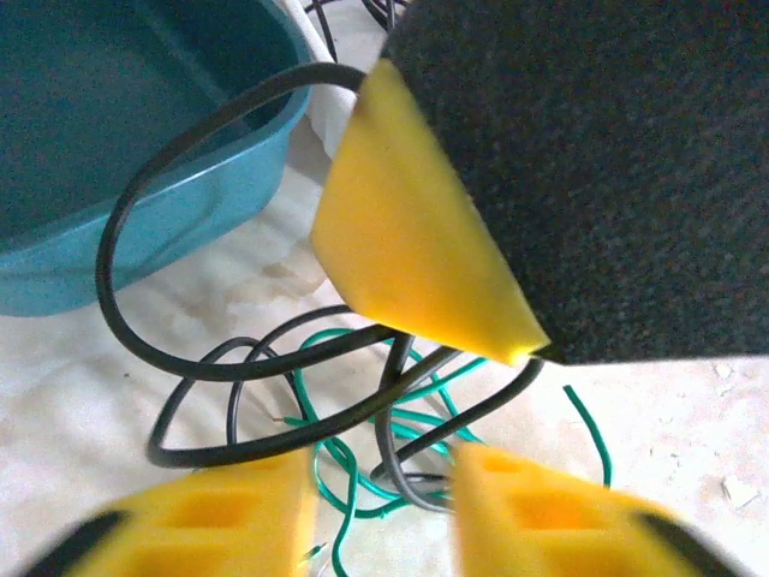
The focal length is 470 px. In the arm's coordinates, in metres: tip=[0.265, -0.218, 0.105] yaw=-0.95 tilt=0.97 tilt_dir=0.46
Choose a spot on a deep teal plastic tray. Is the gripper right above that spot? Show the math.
Deep teal plastic tray: pixel (105, 78)
Going straight down, the gripper lands at: (380, 465)
Offset right in the image: about -0.122 m
Offset up in the image: about 0.190 m
Image right, in the arm's axes = (cos(yaw), sin(yaw)) = (cos(-0.95), sin(-0.95)) = (0.582, -0.813)
Image up, in the arm's axes = (-sin(yaw), cos(yaw)) = (0.813, 0.582)
Move = offset right * image right + offset up * image up = -0.122 * (0.582, -0.813) + 0.190 * (0.813, 0.582) = (0.083, 0.210) m
Goal = tip + move = (0.265, -0.218) + (0.083, 0.210) = (0.348, -0.008) m
Length of the move = sqrt(0.083^2 + 0.210^2) = 0.226 m
Lined up (within 0.02 m)? 0.226 >= 0.02, so no
